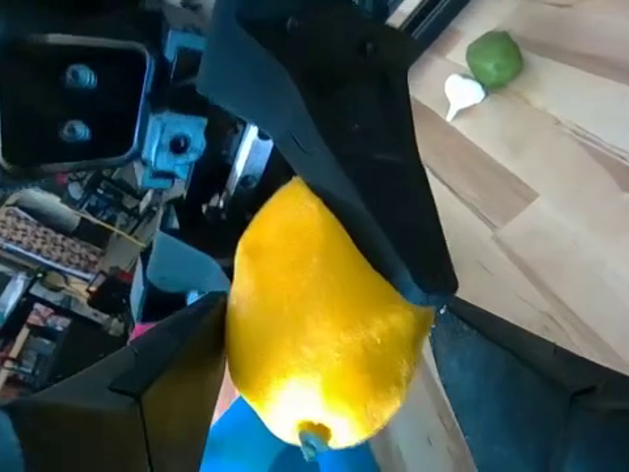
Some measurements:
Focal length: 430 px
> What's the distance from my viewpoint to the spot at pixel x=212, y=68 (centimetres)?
about 10.1 cm
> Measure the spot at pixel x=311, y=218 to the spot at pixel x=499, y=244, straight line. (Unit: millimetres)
about 257 mm
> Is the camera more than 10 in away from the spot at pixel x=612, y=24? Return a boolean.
true
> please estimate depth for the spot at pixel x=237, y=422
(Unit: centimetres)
about 34.2 cm
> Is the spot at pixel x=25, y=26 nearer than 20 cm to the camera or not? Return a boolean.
true
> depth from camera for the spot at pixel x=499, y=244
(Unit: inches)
about 12.0 in
